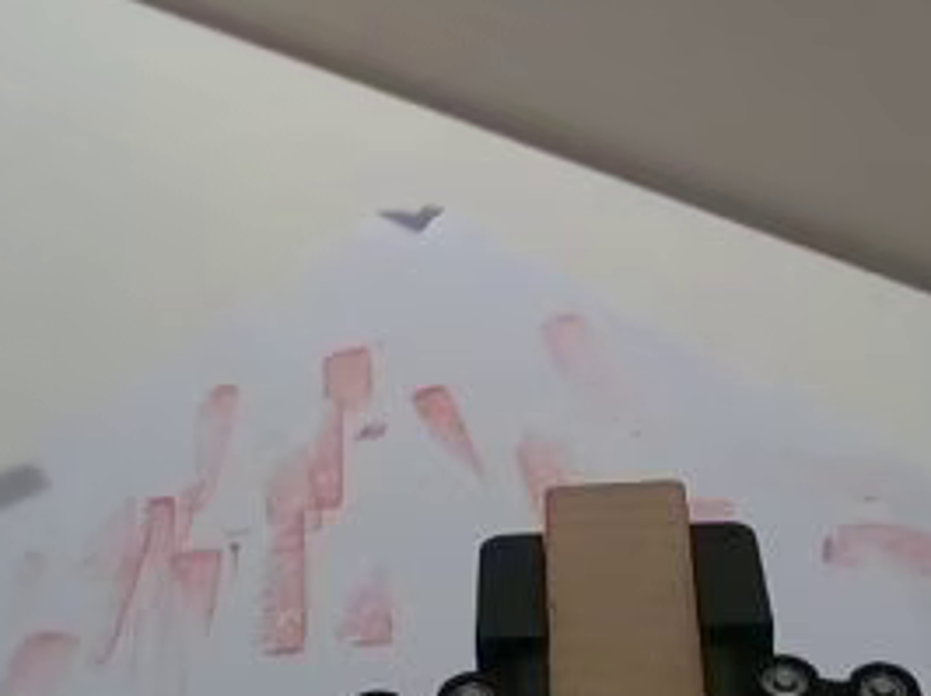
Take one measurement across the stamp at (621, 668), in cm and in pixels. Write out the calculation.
True span ≈ 1.6 cm
Endpoints: (552, 672), (706, 665)
Span in the image = √((706 - 552)² + (672 - 665)²) = 154 px
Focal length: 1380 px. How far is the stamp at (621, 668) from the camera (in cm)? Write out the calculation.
Distance = focal length × true span / span in the image = 1380 × 1.6 / 154 = 14.3 cm
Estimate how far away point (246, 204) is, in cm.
42.6
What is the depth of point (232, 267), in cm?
40.1
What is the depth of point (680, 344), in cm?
38.7
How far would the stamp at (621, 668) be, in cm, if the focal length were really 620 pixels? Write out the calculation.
Distance = focal length × true span / span in the image = 620 × 1.6 / 154 = 6.4 cm
